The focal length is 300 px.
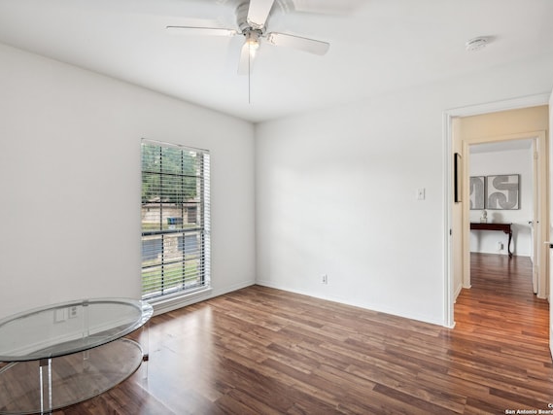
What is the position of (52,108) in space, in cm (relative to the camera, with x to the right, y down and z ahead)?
(-191, -85, 259)

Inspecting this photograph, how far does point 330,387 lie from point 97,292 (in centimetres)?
227

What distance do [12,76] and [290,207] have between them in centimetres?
312

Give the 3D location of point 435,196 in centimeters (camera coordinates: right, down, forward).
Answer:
(163, -11, 306)

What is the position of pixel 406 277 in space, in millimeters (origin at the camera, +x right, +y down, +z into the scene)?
(1418, 761, 3262)

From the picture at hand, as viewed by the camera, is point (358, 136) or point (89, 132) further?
point (358, 136)

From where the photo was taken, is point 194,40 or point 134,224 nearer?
point 194,40

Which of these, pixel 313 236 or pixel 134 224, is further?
pixel 313 236

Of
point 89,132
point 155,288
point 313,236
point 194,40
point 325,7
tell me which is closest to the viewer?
point 325,7

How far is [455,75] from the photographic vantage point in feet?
9.51

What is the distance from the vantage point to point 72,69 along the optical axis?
269cm

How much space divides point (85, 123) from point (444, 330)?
390 cm

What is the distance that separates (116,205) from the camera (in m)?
3.00

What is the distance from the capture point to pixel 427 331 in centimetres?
286

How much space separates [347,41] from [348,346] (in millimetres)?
2486

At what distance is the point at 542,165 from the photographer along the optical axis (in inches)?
148

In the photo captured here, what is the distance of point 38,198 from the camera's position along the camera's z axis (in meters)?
2.50

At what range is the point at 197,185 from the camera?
387cm

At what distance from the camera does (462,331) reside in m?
2.84

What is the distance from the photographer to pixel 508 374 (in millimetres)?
2116

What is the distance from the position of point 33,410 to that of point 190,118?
3022 millimetres

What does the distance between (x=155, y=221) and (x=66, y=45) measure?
5.83 ft

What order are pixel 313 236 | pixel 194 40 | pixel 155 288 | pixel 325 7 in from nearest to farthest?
1. pixel 325 7
2. pixel 194 40
3. pixel 155 288
4. pixel 313 236
